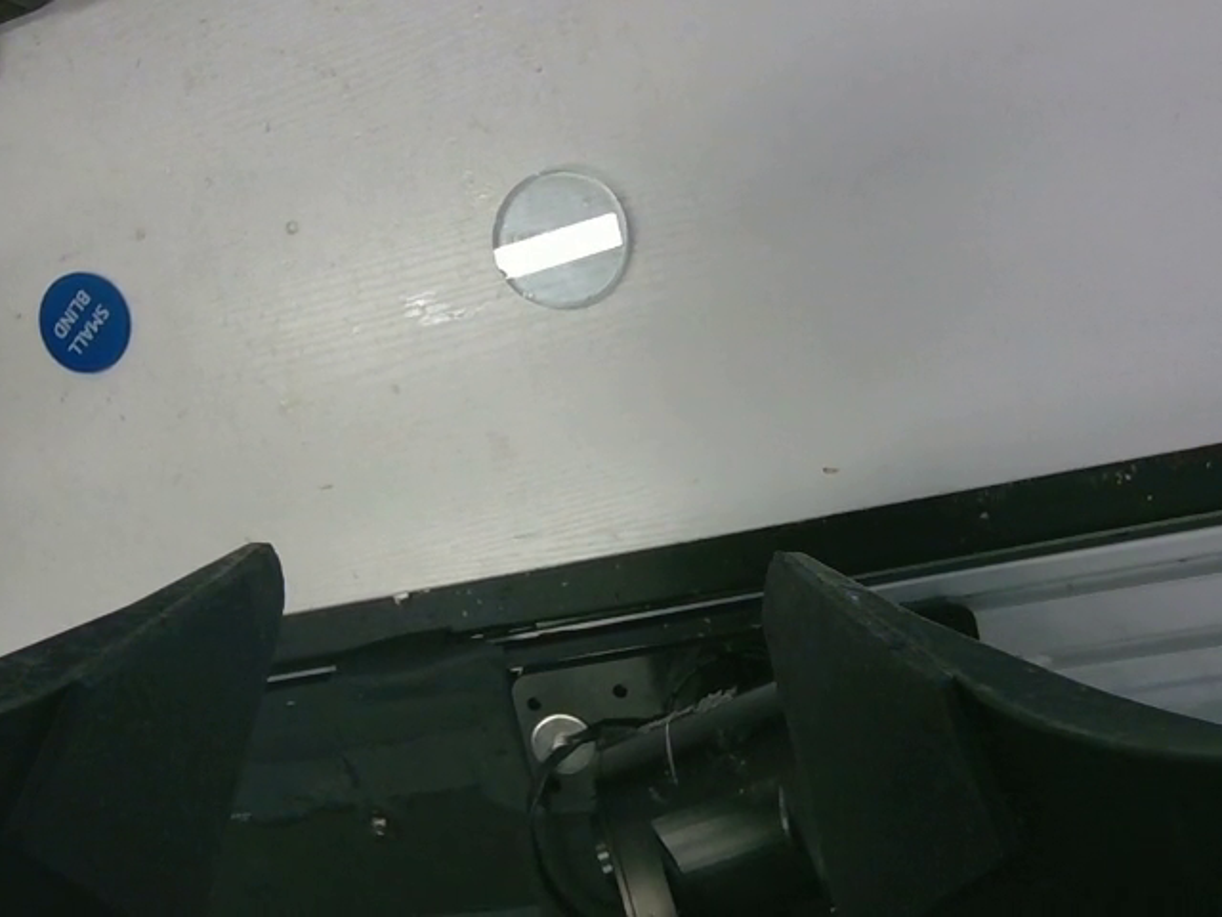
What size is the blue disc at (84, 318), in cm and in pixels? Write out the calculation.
Physical size ≈ 4.7 cm
Edges: (84, 274), (84, 371)
Size in the image = 371 - 274 = 97 px
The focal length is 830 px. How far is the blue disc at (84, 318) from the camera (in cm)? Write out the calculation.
Distance from the camera = focal length * physical size / size in the image = 830 * 4.7 / 97 = 40.2 cm
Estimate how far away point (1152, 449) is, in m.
0.32
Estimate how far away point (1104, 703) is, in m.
0.08
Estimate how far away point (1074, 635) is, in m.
0.34
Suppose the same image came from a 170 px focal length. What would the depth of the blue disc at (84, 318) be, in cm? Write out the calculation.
Distance from the camera = focal length * physical size / size in the image = 170 * 4.7 / 97 = 8.2 cm
